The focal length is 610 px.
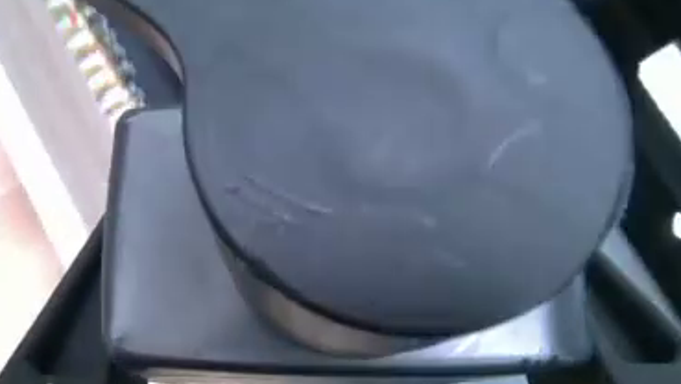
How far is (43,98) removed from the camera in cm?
45.1

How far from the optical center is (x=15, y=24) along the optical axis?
0.486 meters

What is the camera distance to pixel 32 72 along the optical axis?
461 mm

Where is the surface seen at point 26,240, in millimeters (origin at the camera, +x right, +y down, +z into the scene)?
(-304, 47, 551)

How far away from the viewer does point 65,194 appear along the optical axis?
39.2 centimetres

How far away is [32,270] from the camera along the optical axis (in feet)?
1.786

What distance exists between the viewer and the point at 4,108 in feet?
1.326

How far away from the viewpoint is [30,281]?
0.543 meters

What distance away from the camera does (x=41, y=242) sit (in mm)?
550

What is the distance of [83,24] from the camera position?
2.410m
